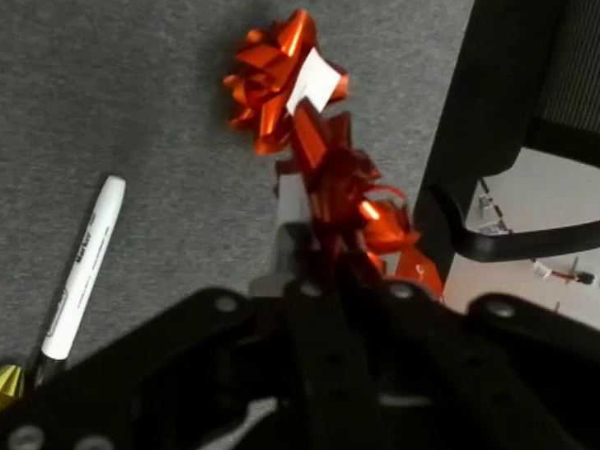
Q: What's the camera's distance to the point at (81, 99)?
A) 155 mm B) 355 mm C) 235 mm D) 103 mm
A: C) 235 mm
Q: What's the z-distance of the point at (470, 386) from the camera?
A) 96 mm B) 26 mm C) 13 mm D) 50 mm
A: A) 96 mm
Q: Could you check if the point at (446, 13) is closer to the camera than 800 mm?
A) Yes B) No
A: A) Yes
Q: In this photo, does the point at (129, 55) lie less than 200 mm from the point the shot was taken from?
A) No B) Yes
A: A) No
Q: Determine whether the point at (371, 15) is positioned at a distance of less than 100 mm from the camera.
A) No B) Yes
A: A) No
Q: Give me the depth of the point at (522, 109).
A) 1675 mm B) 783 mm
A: B) 783 mm
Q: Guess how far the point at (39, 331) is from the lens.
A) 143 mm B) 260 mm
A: B) 260 mm
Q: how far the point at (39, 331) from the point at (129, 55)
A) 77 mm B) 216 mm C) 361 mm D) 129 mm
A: D) 129 mm
